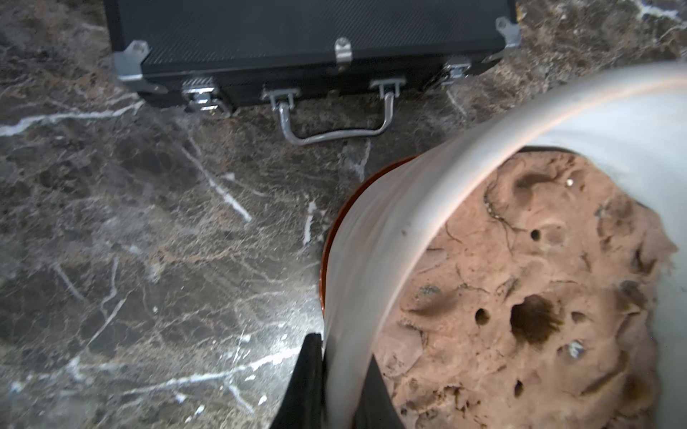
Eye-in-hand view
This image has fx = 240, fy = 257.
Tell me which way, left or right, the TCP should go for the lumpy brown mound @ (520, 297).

Right

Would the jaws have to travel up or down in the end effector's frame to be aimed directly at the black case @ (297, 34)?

Up

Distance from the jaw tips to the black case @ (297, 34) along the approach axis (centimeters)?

Around 14.2 cm

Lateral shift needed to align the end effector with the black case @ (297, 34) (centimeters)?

2.8 cm left

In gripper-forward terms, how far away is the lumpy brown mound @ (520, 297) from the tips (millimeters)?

Around 20 mm

